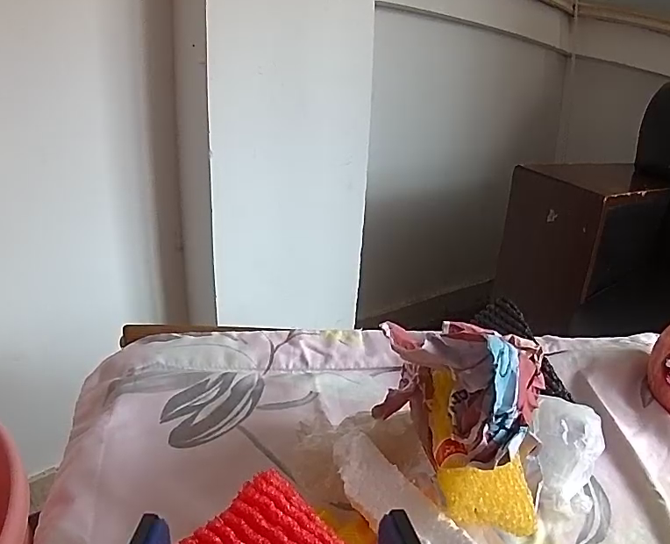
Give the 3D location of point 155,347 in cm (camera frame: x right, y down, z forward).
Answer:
(-12.9, 5.2, 37.3)

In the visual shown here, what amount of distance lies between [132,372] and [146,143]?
0.467 metres

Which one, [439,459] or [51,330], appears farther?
[51,330]

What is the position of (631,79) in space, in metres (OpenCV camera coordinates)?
(0.867, -0.607, 1.352)

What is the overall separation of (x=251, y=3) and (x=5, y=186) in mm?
391

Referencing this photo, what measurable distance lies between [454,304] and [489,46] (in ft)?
2.396

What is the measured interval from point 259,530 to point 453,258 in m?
1.407

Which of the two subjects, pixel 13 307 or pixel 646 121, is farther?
pixel 646 121

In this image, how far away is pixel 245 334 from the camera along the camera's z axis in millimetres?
395

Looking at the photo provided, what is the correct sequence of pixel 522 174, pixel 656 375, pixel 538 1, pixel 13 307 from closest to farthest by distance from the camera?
pixel 656 375, pixel 13 307, pixel 522 174, pixel 538 1

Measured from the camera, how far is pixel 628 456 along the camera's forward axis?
31.2 cm

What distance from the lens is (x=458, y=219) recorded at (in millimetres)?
1465

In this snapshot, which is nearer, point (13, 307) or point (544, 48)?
point (13, 307)

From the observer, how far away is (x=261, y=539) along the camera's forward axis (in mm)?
161

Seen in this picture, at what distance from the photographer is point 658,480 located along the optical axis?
11.73 inches

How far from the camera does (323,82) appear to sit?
0.744 metres

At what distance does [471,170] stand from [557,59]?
1.715 ft

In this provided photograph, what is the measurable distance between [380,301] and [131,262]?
0.743 m

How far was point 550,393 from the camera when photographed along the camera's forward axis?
1.071 feet

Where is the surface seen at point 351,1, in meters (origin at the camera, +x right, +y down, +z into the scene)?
(0.032, -0.400, 0.722)

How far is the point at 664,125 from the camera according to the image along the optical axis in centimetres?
112.3

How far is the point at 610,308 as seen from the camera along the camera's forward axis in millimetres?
895

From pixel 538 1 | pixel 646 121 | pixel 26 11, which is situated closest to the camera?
pixel 26 11
